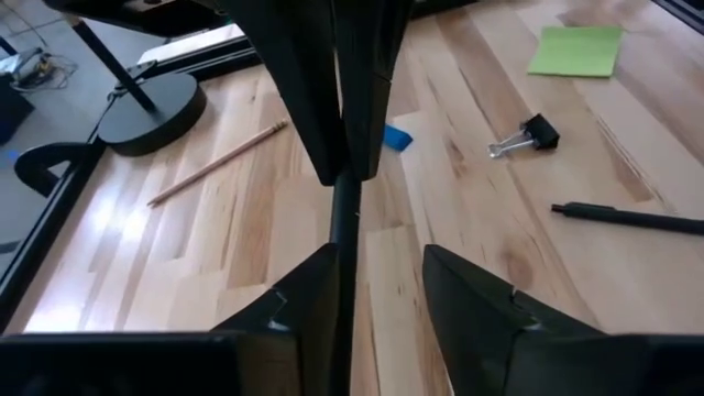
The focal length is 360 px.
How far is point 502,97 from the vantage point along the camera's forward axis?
0.37 m

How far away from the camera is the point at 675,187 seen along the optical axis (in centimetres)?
26.7

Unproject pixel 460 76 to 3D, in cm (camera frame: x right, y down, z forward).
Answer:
(12.3, -14.5, 41.1)

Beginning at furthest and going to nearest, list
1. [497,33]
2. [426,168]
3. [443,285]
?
[497,33]
[426,168]
[443,285]

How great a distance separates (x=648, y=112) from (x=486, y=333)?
14.14 inches

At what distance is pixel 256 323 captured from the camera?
60mm

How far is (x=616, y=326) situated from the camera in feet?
0.73

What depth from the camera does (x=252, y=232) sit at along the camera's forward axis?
13.64 inches

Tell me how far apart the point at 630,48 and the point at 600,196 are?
20.5cm

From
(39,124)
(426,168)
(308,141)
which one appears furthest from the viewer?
(39,124)

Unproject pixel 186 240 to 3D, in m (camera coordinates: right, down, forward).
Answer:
(-0.172, 0.040, 0.363)

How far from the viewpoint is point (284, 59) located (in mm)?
101

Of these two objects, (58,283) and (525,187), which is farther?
(58,283)

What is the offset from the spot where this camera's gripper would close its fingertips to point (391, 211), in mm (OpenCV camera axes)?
(23, -10, 211)

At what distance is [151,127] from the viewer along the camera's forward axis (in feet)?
1.54

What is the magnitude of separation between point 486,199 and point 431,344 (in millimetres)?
131

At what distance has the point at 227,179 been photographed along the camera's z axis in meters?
0.40

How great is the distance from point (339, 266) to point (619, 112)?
344 mm

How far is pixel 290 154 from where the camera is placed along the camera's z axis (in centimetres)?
40.3

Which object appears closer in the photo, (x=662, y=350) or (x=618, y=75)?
(x=662, y=350)

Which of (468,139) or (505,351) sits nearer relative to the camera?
(505,351)

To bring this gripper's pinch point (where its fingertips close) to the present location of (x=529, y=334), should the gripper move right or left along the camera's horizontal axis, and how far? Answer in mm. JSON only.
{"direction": "right", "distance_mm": 18}

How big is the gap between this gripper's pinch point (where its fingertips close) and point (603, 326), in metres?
0.20

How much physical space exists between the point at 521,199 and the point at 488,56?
0.21 metres

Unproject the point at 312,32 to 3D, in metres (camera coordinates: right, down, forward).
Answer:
(-0.012, -0.049, 0.104)

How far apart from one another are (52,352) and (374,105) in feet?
0.30

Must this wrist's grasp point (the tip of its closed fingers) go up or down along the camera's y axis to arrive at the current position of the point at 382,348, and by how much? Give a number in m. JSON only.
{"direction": "down", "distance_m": 0.085}
